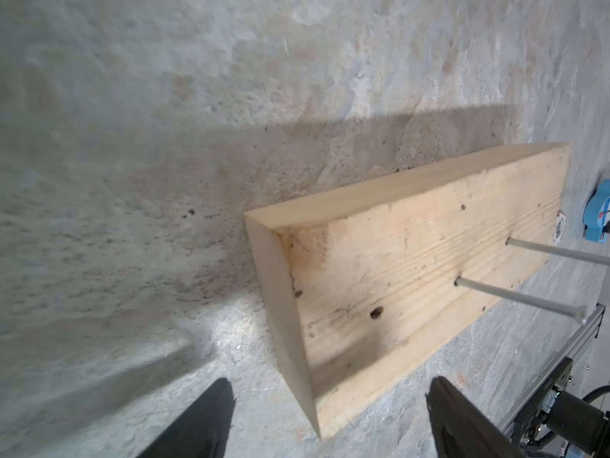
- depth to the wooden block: 8 cm
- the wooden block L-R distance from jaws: 1 cm to the right
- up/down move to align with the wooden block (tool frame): 5 cm up
